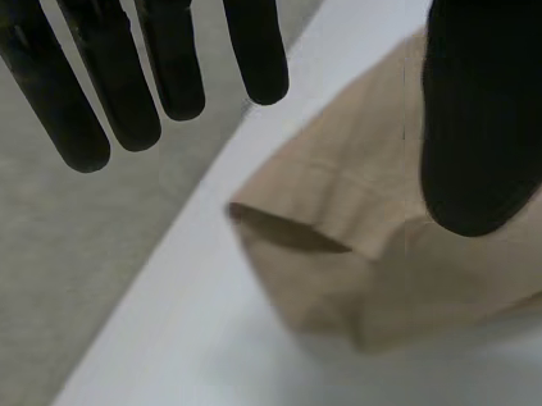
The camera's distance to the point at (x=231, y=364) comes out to 31.4 cm.
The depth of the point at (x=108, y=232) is 53.1 cm.
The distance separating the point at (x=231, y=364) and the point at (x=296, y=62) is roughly 41.2 cm.
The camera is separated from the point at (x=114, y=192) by 53.7 cm.
